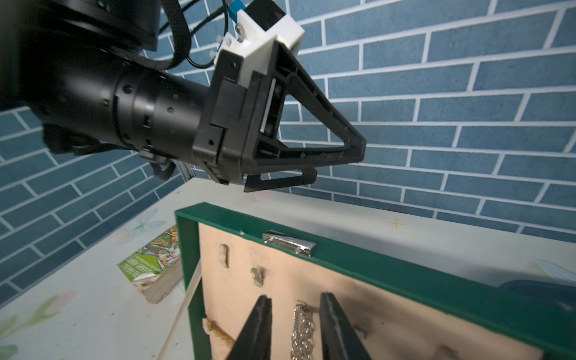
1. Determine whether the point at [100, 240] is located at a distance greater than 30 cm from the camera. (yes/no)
Yes
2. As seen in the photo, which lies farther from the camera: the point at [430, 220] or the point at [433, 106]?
The point at [430, 220]
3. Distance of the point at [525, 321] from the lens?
Roughly 7.7 cm
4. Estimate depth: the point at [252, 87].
Roughly 12.5 cm
